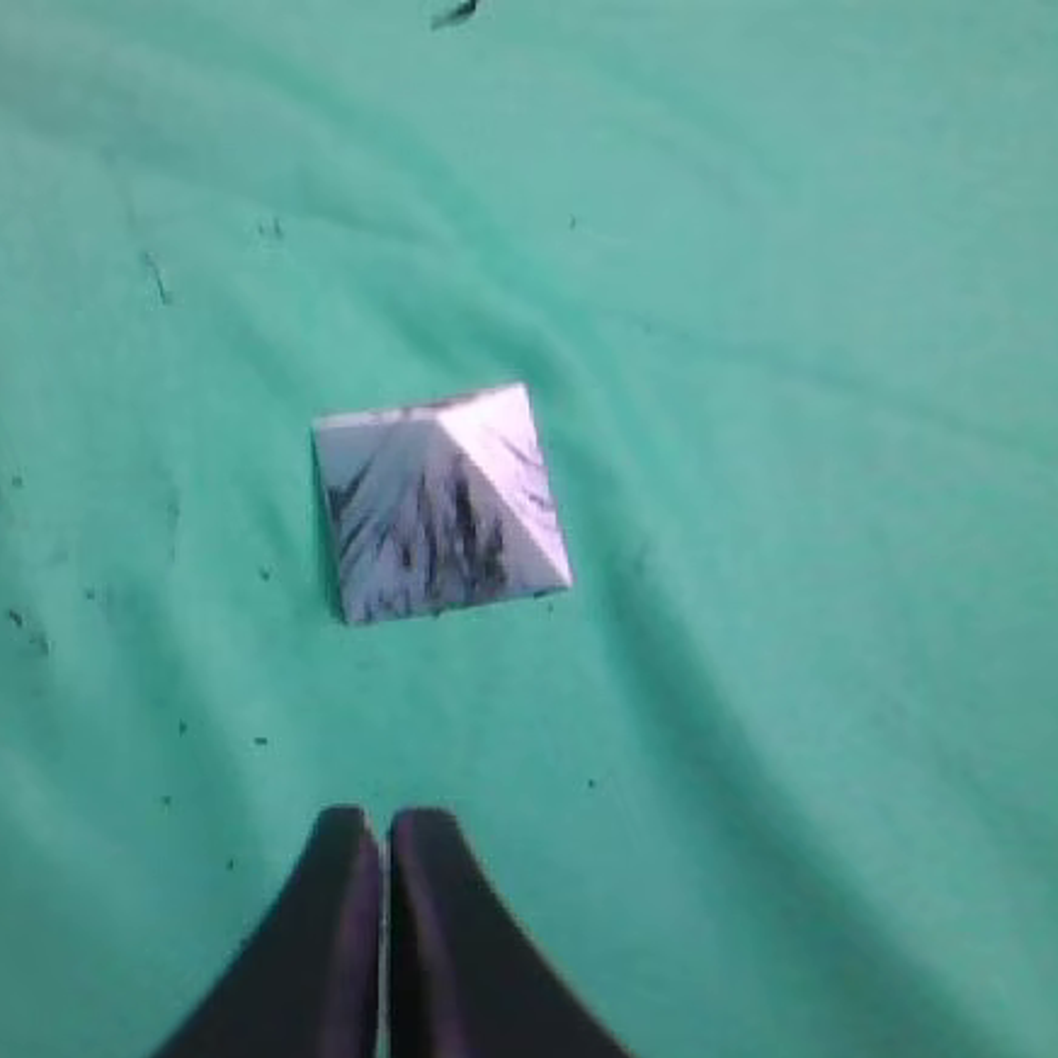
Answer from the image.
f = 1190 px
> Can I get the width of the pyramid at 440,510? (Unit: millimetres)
approx. 61 millimetres
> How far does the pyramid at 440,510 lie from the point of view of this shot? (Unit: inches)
approx. 12.6 inches
